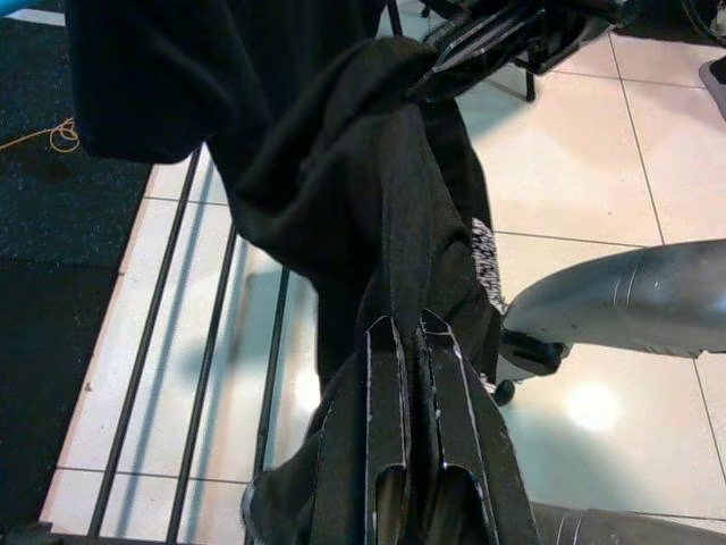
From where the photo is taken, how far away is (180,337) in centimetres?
87.0

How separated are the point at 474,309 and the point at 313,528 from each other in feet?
0.324

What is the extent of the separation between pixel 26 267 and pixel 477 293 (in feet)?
3.286

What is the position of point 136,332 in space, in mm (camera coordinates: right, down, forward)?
(-427, 110, 856)

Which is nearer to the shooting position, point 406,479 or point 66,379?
point 406,479

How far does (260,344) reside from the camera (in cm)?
88.6

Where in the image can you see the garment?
(364, 206)

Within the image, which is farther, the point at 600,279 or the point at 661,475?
the point at 661,475

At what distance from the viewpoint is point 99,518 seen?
2.396ft

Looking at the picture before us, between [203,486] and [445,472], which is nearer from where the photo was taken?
[445,472]

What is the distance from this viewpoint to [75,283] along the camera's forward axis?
2.869 ft

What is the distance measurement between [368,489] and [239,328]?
877 mm

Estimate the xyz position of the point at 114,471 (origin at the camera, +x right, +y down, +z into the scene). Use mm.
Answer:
(-420, 332, 765)

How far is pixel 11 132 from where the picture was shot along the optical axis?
3.254 feet

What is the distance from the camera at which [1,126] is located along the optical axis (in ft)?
3.263

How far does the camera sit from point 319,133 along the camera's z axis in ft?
0.779

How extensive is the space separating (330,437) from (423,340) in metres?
0.028

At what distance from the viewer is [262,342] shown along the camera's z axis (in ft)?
2.917
